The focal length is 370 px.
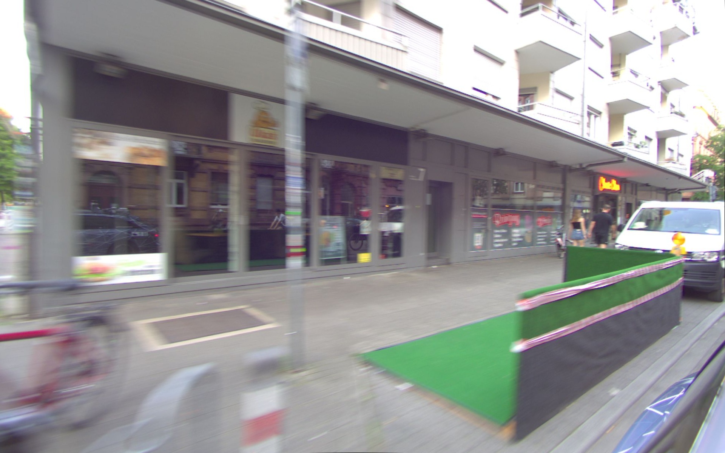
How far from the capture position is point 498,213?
1178cm

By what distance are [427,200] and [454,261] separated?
69.7 inches

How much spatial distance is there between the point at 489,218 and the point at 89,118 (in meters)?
10.0

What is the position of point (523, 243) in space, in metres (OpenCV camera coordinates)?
(5.66, 0.69, 12.79)

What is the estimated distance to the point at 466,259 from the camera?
423 inches

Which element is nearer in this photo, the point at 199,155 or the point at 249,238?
the point at 249,238

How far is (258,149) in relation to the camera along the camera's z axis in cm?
677

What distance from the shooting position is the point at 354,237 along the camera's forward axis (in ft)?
34.2

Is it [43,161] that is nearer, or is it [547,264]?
[43,161]

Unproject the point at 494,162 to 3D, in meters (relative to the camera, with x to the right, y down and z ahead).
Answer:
(4.23, -1.78, 11.61)

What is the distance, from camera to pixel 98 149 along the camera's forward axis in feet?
17.3

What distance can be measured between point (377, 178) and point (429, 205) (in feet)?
6.44

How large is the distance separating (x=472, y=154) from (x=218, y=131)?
286 inches

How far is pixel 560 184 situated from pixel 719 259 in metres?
7.68

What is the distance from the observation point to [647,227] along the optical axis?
8.41 meters

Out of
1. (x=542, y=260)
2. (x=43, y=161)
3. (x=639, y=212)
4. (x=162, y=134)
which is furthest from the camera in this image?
(x=542, y=260)

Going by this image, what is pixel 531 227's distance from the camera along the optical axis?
1309cm

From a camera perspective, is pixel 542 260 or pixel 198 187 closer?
pixel 198 187

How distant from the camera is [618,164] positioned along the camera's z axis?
51.5ft

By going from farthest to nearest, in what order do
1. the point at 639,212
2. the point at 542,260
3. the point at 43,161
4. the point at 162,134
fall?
the point at 542,260, the point at 639,212, the point at 162,134, the point at 43,161

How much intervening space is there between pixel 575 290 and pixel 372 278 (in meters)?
3.85

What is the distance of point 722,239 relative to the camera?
728 cm

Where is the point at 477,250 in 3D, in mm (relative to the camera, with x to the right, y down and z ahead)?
(3553, 819, 11095)
